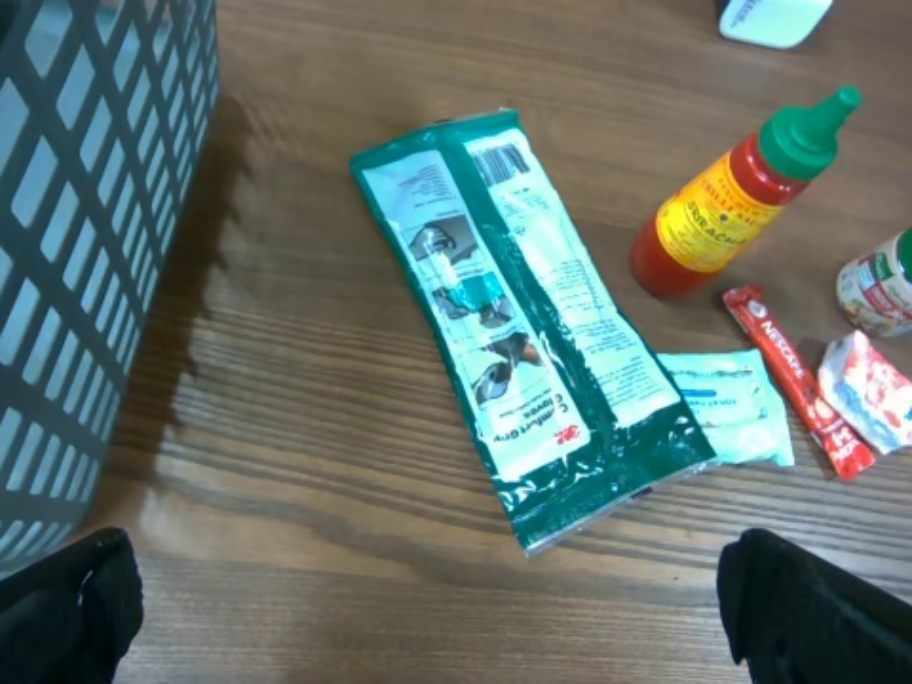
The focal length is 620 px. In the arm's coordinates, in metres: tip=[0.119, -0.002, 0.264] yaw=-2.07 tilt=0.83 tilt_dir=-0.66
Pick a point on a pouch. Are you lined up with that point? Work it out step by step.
Pouch: pixel (532, 325)
Where the gripper would land if lowered vertically: (352, 571)
Gap right in the image ~ 0.107 m
Gap up in the image ~ 0.152 m
Image right, in the arm's axes = (cos(yaw), sin(yaw)) = (cos(-2.07), sin(-2.07)) = (-0.479, -0.878)
Image up, in the arm's axes = (-sin(yaw), cos(yaw)) = (0.878, -0.479)
Move = gap right * image right + gap up * image up = 0.107 * (-0.479, -0.878) + 0.152 * (0.878, -0.479) = (0.082, -0.167) m
Target = tip + move = (0.119, -0.002) + (0.082, -0.167) = (0.201, -0.169) m
Length of the move = sqrt(0.082**2 + (-0.167)**2) = 0.186 m
Lined up (within 0.02 m)? 0.186 >= 0.02, so no
